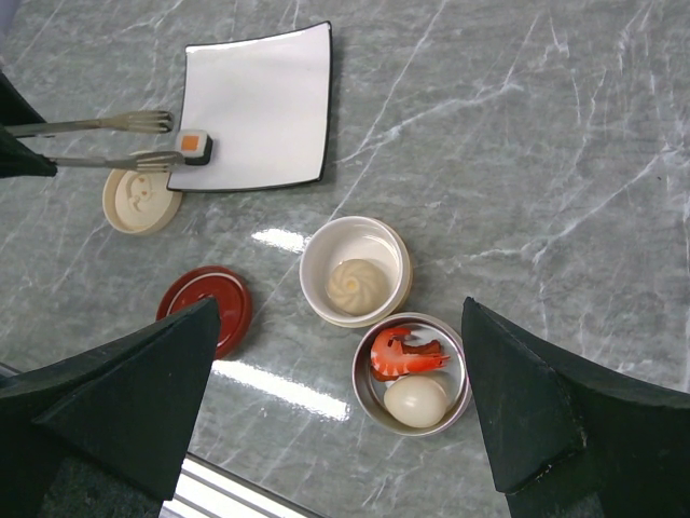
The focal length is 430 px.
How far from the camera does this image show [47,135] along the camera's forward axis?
48.0cm

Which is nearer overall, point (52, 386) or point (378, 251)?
point (52, 386)

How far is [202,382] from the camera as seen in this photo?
13.4 centimetres

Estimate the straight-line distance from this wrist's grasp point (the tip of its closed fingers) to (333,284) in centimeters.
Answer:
29.7

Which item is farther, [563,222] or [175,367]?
[563,222]

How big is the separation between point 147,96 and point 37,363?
1.347ft

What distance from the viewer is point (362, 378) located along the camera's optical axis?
437 mm

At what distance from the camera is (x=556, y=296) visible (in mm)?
426

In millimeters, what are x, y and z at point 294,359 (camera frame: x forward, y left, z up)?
(487, 67, -119)

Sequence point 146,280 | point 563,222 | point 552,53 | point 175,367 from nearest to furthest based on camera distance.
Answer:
point 175,367 → point 563,222 → point 552,53 → point 146,280

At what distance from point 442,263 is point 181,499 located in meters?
0.407

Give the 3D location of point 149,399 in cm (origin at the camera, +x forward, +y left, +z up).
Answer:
(10.0, 4.8, -3.4)

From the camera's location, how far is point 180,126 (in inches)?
22.54

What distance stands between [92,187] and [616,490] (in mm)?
712

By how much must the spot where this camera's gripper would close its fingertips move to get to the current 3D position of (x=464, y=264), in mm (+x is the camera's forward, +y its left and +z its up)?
(307, -125, 9)

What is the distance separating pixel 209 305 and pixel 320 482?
386 mm

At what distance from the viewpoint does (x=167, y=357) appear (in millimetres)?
109

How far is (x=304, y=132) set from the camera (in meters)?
0.522

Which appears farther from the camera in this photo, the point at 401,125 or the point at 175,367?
the point at 401,125

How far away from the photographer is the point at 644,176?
0.424 m

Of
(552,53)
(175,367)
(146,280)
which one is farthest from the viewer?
(146,280)

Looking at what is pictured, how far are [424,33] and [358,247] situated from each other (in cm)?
28.0

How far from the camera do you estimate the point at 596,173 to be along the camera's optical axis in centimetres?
43.7

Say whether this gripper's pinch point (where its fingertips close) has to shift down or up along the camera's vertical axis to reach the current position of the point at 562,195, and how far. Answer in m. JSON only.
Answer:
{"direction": "up", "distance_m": 0.082}

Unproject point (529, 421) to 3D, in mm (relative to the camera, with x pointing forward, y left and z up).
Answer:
(91, -38, -35)

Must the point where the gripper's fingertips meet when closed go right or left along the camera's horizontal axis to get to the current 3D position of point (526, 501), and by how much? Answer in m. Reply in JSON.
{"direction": "right", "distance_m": 0.044}

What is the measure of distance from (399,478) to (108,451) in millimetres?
409
